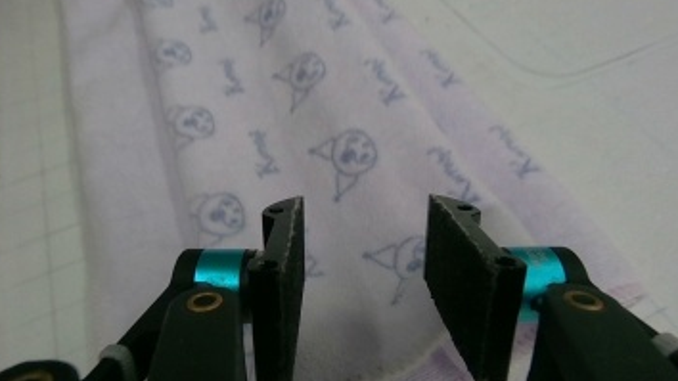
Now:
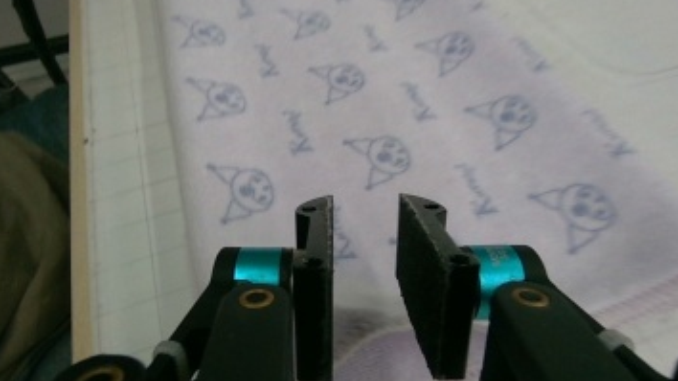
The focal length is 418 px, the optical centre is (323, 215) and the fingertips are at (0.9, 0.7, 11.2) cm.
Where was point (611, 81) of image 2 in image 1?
[529, 86]
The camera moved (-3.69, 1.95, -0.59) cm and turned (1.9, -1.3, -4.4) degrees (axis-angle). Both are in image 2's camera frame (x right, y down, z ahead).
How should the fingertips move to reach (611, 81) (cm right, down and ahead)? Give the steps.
Same point in image 1: (529, 86)
Lens distortion: small
Without the rotation = (529, 86) rotated by (-1.9, 1.3, 4.4) degrees = (548, 116)
Shift in x = 548 - 611 = -63 px
Pixels from centre = 548 - 323 = 225 px
Depth = (focal length × move right - pixels from centre × move ahead) / shift = (418 × (-3.69) - 225 × (-0.59)) / (-63) = (-1542.42 - (-132.75)) / (-63) = -1409.67 / (-63) = 22.4 cm
Right of the camera ≈ 15.7 cm
Down from the camera ≈ -7.3 cm
From the fingertips = (right, down, depth) - fingertips = (15.7, -7.3, 22.4) - (0.9, 0.7, 11.2) = (14.8, -8.0, 11.2) cm
Would the fingertips close on that exact spot? no
